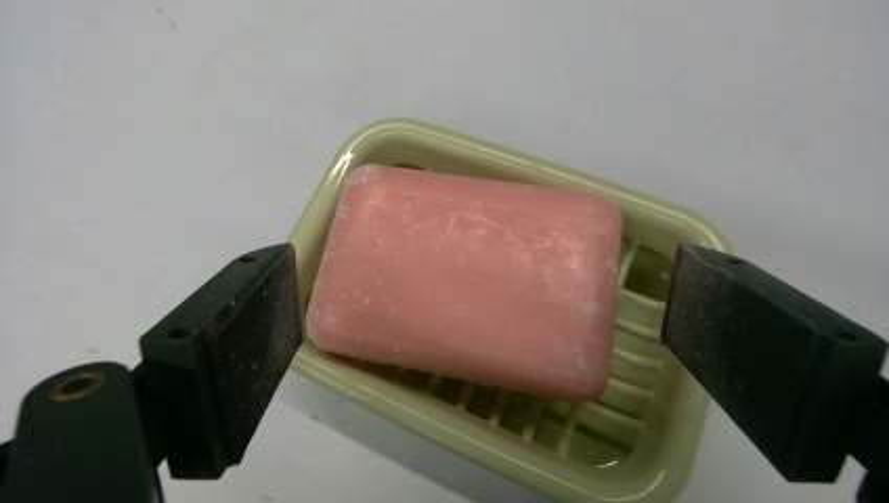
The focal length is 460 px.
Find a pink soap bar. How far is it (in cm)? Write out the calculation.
Location: (464, 292)
Opposite edges: (324, 257), (614, 301)
Size in the image = sqrt((614 - 324)**2 + (301 - 257)**2) = 293 px
True size ~ 7.4 cm
Depth = focal length * true size / size in the image = 460 * 7.4 / 293 = 11.6 cm
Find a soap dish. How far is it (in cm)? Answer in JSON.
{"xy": [606, 449], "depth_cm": 11.6}
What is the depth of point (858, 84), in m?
0.170
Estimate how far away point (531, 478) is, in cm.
11.0
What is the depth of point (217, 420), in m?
0.067
